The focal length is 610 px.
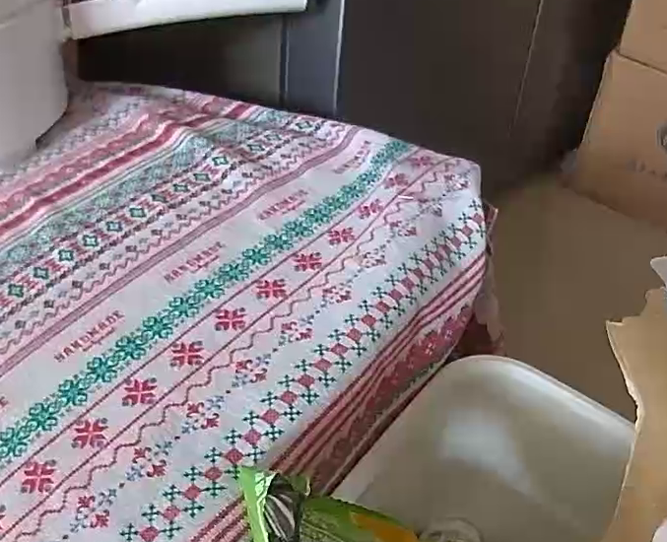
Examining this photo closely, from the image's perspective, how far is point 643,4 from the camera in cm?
85.1

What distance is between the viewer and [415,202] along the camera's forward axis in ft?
1.135

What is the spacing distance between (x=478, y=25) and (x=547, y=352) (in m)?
0.429

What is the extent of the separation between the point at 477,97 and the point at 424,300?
56.9 cm

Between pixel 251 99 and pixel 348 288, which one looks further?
pixel 251 99

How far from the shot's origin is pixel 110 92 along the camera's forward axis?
526 millimetres

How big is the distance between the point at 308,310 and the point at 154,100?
31.1cm

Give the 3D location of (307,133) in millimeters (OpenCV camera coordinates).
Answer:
(-20, -105, 450)

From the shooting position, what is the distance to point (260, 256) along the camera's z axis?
1.056 ft

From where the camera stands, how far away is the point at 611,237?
3.317 ft

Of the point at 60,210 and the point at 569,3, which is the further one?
the point at 569,3

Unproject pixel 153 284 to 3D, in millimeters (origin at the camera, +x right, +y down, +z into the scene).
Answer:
(-92, 4, 304)

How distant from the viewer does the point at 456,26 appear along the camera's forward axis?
66.0 centimetres

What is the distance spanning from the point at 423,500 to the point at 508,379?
0.094 metres

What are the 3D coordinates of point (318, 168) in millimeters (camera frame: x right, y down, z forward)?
(-10, -69, 402)

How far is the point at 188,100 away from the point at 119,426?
35.6cm

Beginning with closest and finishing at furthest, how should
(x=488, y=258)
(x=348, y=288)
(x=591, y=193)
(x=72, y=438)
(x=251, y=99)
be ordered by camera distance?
(x=72, y=438) < (x=348, y=288) < (x=488, y=258) < (x=251, y=99) < (x=591, y=193)

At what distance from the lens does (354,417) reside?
0.254 m

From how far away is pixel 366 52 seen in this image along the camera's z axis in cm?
56.2

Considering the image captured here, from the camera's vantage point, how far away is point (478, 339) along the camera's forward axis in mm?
441

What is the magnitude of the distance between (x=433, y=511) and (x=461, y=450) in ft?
0.169

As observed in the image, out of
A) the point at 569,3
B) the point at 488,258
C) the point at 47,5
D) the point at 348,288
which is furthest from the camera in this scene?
the point at 569,3

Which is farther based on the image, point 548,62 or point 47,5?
point 548,62
